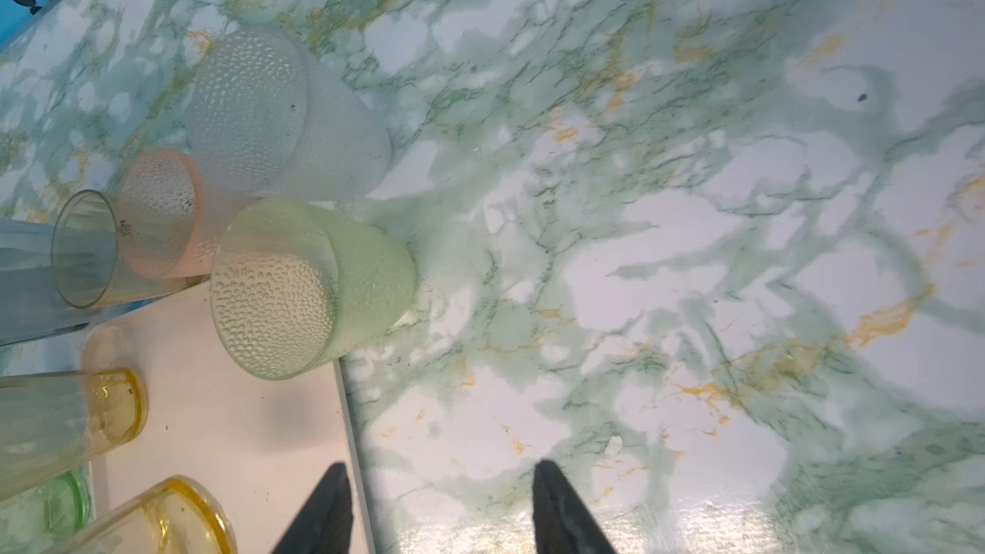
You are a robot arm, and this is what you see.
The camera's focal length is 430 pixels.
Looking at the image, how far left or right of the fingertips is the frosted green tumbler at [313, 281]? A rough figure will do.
5 centimeters left, roughly.

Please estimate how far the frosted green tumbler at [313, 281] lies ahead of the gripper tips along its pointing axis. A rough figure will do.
The frosted green tumbler at [313, 281] is 10 centimeters ahead.

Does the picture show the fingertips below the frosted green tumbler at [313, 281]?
Yes.

